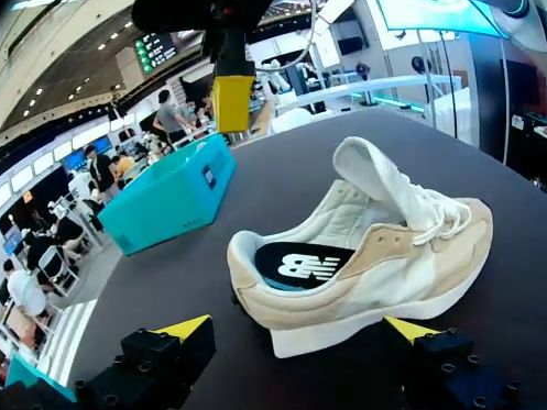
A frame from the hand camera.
camera range gap the point at (108, 284) over the point at (275, 298) - 30 cm.
measured depth of the point at (358, 50) - 471 cm.
the point at (281, 372) depth value - 18 cm.
the point at (247, 256) distance from viewpoint - 18 cm.
the point at (489, 170)-the point at (168, 168) closer to camera - The point at (489, 170).
estimated 3D distance, the point at (489, 170) to the point at (247, 256) - 47 cm.
distance between the point at (275, 298) and the point at (108, 284) - 53 cm.
